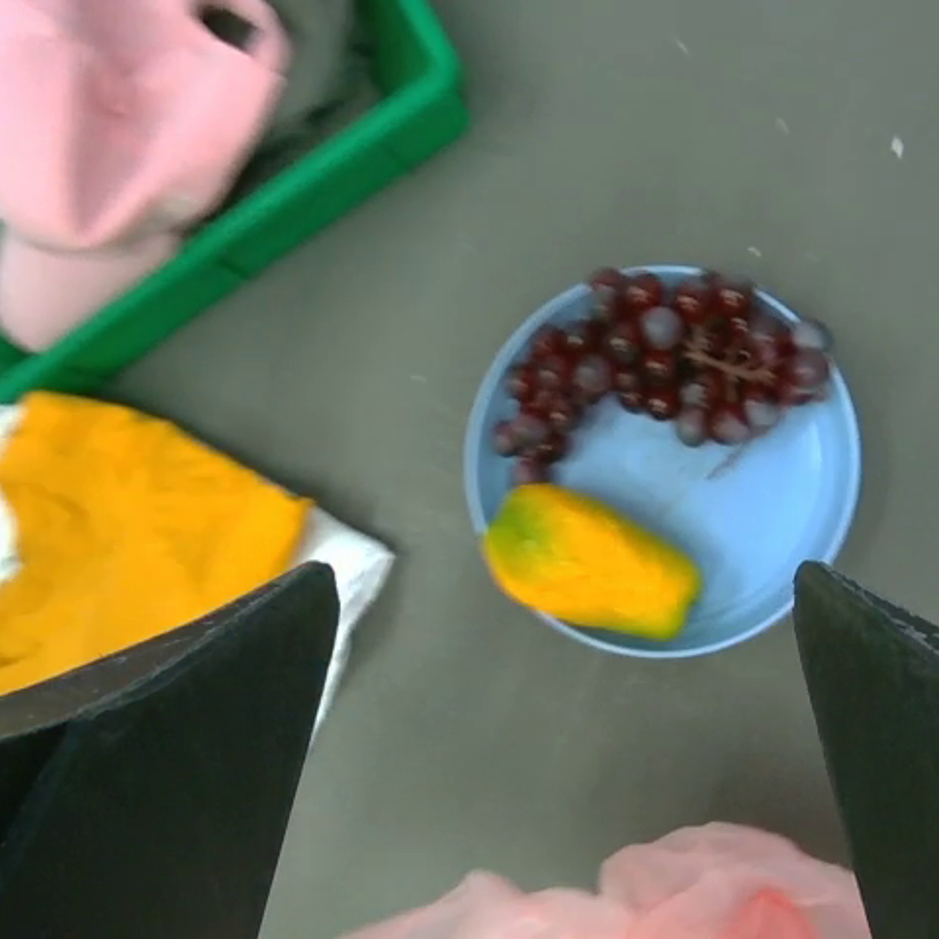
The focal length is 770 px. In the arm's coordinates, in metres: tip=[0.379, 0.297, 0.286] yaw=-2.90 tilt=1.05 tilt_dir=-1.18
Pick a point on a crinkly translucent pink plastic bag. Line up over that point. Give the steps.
Crinkly translucent pink plastic bag: pixel (715, 881)
Where the gripper would land: (689, 591)
Gap right in the image: about 0.015 m
Gap up in the image: about -0.108 m
Image right, in the arm's axes = (cos(yaw), sin(yaw)) = (cos(-2.90), sin(-2.90)) = (-0.971, -0.239)
Image up, in the arm's axes = (-sin(yaw), cos(yaw)) = (0.239, -0.971)
Move = gap right * image right + gap up * image up = 0.015 * (-0.971, -0.239) + (-0.108) * (0.239, -0.971) = (-0.040, 0.101) m
Target = tip + move = (0.379, 0.297) + (-0.040, 0.101) = (0.339, 0.398) m
Distance to move = sqrt((-0.040)^2 + 0.101^2) = 0.109 m
Lined up before moving (within 0.02 m)? 0.109 >= 0.02, so no
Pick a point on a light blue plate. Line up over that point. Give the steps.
Light blue plate: pixel (771, 513)
Where the gripper would land: (689, 591)
Gap right in the image: about 0.040 m
Gap up in the image: about 0.040 m
Image right, in the arm's axes = (cos(yaw), sin(yaw)) = (cos(-2.90), sin(-2.90)) = (-0.971, -0.239)
Image up, in the arm's axes = (-sin(yaw), cos(yaw)) = (0.239, -0.971)
Move = gap right * image right + gap up * image up = 0.040 * (-0.971, -0.239) + 0.040 * (0.239, -0.971) = (-0.029, -0.048) m
Target = tip + move = (0.379, 0.297) + (-0.029, -0.048) = (0.350, 0.249) m
Distance to move = sqrt((-0.029)^2 + (-0.048)^2) = 0.056 m
Lined up before moving (within 0.02 m)? 0.056 >= 0.02, so no
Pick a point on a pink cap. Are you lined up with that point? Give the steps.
Pink cap: pixel (110, 118)
Where the gripper would land: (689, 591)
Gap right in the image: about -0.298 m
Gap up in the image: about 0.252 m
Image right, in the arm's axes = (cos(yaw), sin(yaw)) = (cos(-2.90), sin(-2.90)) = (-0.971, -0.239)
Image up, in the arm's axes = (-sin(yaw), cos(yaw)) = (0.239, -0.971)
Move = gap right * image right + gap up * image up = -0.298 * (-0.971, -0.239) + 0.252 * (0.239, -0.971) = (0.350, -0.173) m
Target = tip + move = (0.379, 0.297) + (0.350, -0.173) = (0.729, 0.124) m
Distance to move = sqrt(0.350^2 + (-0.173)^2) = 0.390 m
Lined up (within 0.02 m)? 0.390 >= 0.02, so no
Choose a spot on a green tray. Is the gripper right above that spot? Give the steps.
Green tray: pixel (419, 116)
Where the gripper would land: (689, 591)
Gap right in the image: about -0.139 m
Gap up in the image: about 0.257 m
Image right, in the arm's axes = (cos(yaw), sin(yaw)) = (cos(-2.90), sin(-2.90)) = (-0.971, -0.239)
Image up, in the arm's axes = (-sin(yaw), cos(yaw)) = (0.239, -0.971)
Move = gap right * image right + gap up * image up = -0.139 * (-0.971, -0.239) + 0.257 * (0.239, -0.971) = (0.196, -0.216) m
Target = tip + move = (0.379, 0.297) + (0.196, -0.216) = (0.575, 0.081) m
Distance to move = sqrt(0.196^2 + (-0.216)^2) = 0.292 m
Lined up (within 0.02 m)? 0.292 >= 0.02, so no
